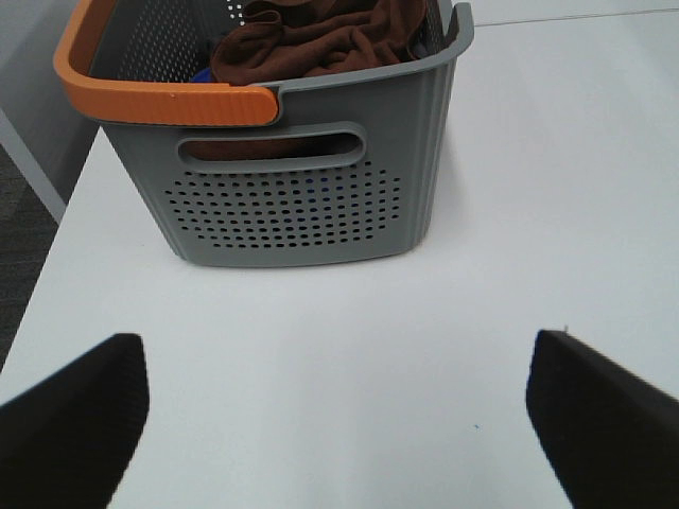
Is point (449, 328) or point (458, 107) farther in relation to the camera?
point (458, 107)

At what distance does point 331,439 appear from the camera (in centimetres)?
35.7

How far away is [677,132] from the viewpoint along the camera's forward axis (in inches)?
21.00

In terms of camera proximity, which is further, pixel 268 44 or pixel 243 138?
pixel 268 44

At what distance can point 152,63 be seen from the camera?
472 millimetres

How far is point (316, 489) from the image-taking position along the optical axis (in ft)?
1.11

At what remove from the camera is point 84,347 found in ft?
1.36

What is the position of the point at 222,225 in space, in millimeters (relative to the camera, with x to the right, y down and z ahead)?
(-89, -5, 402)

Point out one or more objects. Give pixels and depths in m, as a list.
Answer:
- towel (318,42): 0.451 m

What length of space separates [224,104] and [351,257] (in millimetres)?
184

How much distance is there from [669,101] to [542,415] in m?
0.57

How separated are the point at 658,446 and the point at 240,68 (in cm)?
43.8

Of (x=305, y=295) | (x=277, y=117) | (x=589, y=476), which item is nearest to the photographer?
(x=589, y=476)

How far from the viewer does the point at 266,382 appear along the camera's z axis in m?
0.39

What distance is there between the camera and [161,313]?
16.97 inches

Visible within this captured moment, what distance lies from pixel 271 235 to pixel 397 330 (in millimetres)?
123

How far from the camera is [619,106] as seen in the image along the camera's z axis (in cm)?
56.5

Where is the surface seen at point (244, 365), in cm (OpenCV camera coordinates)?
(-7.0, 10.1, 39.6)
